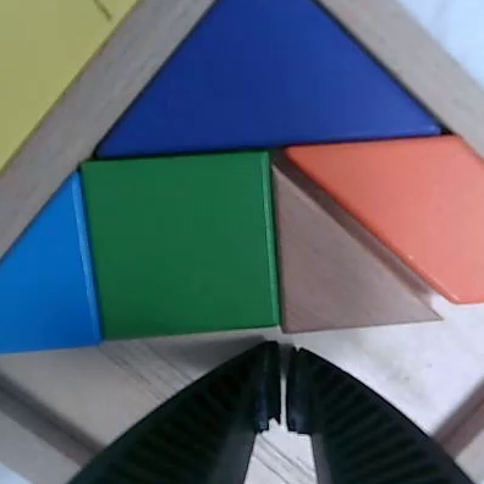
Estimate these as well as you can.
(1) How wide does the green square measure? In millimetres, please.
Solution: around 36 millimeters
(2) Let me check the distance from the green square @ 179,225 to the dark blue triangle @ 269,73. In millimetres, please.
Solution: around 34 millimeters
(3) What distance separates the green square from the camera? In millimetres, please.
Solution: around 109 millimeters
